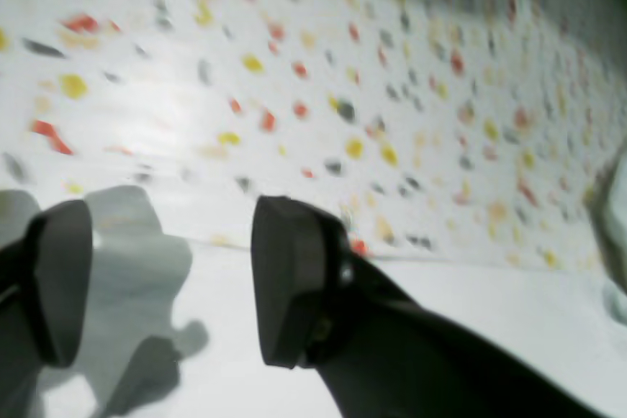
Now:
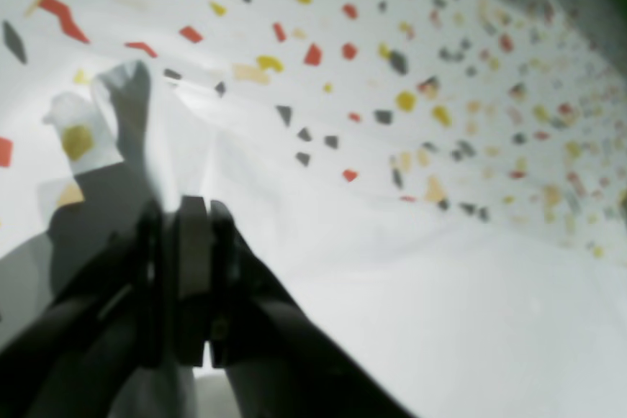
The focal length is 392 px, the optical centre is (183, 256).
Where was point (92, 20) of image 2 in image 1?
[76, 134]
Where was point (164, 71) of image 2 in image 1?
[137, 166]
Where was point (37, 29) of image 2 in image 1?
[31, 152]
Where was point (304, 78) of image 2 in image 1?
[259, 146]
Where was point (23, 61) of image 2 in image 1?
[23, 182]
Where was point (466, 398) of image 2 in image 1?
hidden
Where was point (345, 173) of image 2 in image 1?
hidden
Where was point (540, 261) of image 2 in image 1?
[483, 276]
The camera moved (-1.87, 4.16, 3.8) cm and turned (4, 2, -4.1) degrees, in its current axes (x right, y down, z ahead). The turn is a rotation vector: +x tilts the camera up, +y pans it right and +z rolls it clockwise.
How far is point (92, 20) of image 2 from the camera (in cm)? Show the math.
In image 1: (76, 134)
Lens distortion: small
Corrected for the turn = (76, 134) rotated by (-4, -2, 4.1) degrees = (71, 155)
Disparity in y = 155 - 20 = 135 px
Pixels from centre = 155 - 256 = -101 px
Depth = (focal length * move down - pixels from centre * move ahead) / disparity = (392 * 4.16 - (-101) * 3.8) / 135 = (1630.72 - (-383.8)) / 135 = 2014.52 / 135 = 14.9 cm
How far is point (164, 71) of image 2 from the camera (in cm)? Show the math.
In image 1: (137, 166)
Lens distortion: small
Corrected for the turn = (137, 166) rotated by (-4, -2, 4.1) degrees = (129, 191)
Disparity in y = 191 - 71 = 120 px
Pixels from centre = 191 - 256 = -65 px
Depth = (focal length * move down - pixels from centre * move ahead) / disparity = (392 * 4.16 - (-65) * 3.8) / 120 = (1630.72 - (-247)) / 120 = 1877.72 / 120 = 15.6 cm
